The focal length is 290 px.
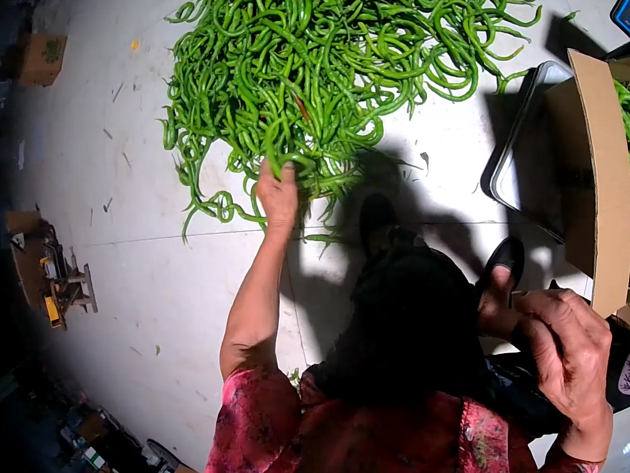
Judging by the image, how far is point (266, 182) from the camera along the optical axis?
0.458m

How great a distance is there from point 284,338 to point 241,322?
41.5 centimetres

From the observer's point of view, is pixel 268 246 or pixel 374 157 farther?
pixel 374 157

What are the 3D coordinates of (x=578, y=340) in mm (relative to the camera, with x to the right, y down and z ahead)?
(175, 68, 121)

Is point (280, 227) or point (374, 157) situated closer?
point (280, 227)

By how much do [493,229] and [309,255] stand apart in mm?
446

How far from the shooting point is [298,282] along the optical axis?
0.735 metres

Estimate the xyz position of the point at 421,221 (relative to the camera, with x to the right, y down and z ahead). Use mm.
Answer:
(233, -34, 599)

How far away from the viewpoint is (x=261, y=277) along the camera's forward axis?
42.9cm

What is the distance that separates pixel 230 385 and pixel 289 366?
0.541m

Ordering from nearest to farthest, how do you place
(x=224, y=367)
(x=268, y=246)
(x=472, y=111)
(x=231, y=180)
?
(x=224, y=367) → (x=268, y=246) → (x=472, y=111) → (x=231, y=180)

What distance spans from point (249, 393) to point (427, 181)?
1.738 feet

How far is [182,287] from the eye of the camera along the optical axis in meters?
0.902

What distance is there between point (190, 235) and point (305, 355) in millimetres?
499

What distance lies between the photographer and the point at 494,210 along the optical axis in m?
0.552

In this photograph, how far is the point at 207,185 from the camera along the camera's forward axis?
760mm

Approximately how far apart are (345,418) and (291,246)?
0.486 meters

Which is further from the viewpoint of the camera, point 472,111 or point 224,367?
point 472,111

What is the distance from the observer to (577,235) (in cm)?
39.7

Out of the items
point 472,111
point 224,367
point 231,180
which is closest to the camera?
point 224,367

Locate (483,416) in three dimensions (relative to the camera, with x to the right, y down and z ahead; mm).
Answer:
(187, 208, 238)

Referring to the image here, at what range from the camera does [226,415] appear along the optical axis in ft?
0.850

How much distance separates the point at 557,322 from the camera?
0.135 meters
